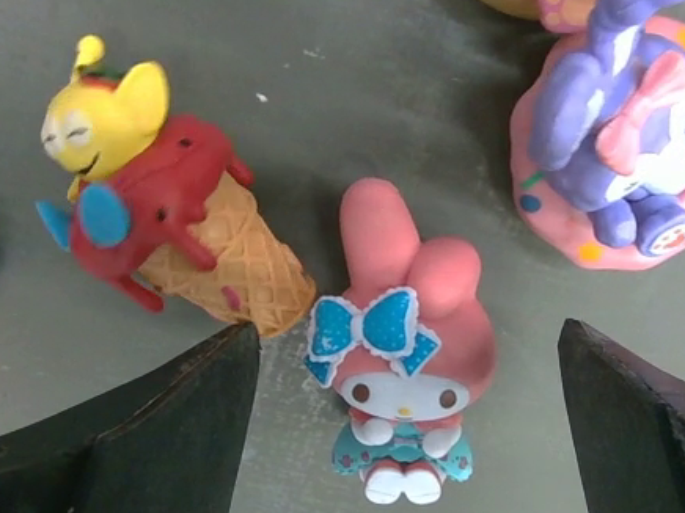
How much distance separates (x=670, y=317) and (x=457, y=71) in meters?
0.097

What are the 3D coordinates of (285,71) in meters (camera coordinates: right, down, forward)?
(-0.014, -0.045, 0.151)

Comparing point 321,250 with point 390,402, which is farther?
point 321,250

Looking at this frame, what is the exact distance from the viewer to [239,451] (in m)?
0.138

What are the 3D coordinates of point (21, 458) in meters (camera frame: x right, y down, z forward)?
(-0.037, 0.023, 0.074)

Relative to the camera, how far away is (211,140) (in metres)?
0.130

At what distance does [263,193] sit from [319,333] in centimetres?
4.3

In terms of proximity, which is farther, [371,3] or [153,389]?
[371,3]

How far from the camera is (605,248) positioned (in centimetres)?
14.5

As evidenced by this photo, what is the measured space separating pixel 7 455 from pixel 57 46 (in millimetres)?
105

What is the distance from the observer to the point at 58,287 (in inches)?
6.56

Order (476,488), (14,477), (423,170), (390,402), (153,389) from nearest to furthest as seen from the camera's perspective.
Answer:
1. (14,477)
2. (153,389)
3. (390,402)
4. (423,170)
5. (476,488)

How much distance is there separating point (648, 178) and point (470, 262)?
4.4cm

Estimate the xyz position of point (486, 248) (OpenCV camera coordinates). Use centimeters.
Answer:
(4.0, -0.2, 16.6)

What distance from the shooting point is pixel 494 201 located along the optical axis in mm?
162

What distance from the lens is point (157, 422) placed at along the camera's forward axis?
0.312ft

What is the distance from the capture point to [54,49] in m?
0.148

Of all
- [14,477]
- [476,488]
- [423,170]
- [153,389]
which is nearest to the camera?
[14,477]

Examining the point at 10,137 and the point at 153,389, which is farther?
the point at 10,137

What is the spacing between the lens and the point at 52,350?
172 millimetres

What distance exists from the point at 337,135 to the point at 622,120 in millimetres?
74

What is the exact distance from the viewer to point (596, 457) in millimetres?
115

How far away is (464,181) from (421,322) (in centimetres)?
4.5
